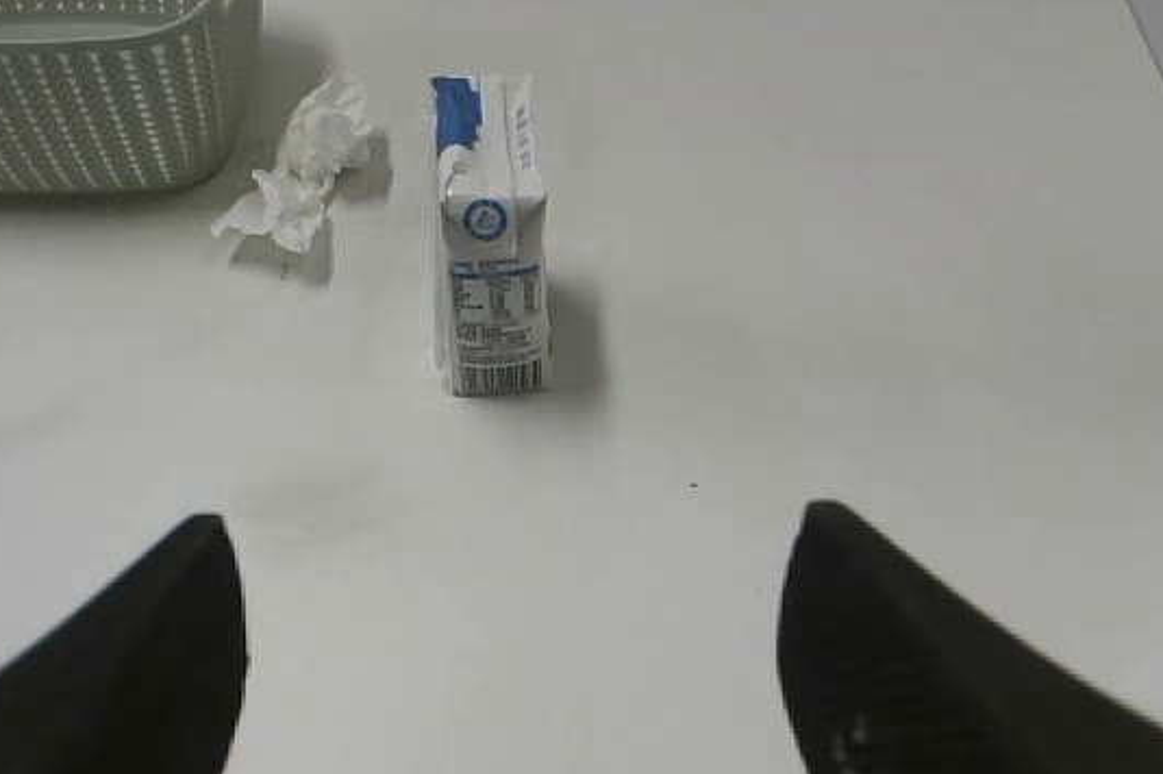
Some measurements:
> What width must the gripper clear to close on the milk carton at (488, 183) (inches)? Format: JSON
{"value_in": 1.3}
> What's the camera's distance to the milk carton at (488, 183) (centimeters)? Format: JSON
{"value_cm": 30.6}
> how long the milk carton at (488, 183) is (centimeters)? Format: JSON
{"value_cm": 10.9}
